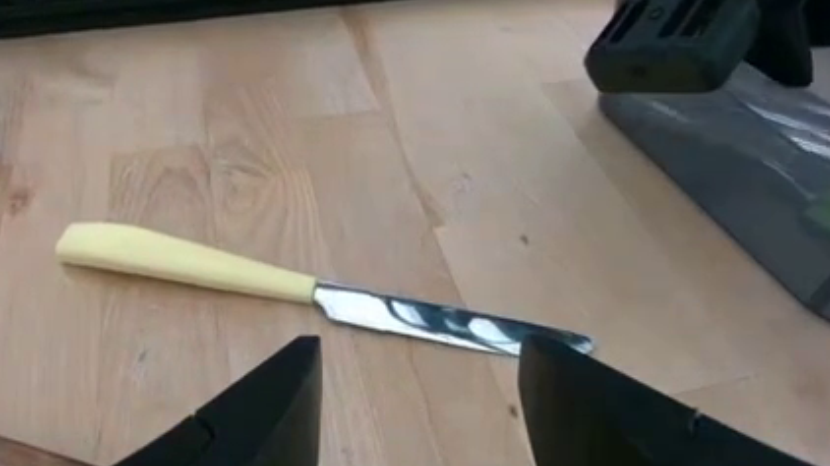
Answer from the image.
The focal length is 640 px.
> Along the approach direction, how far is the yellow-handled knife at column 296, row 288 past the fingertips in centimeters?
13.4 centimeters.
> how much do we shift the wrist sideways to center the fingers on the yellow-handled knife at column 296, row 288
I need it in centimeters.
Left 3.5 centimeters.
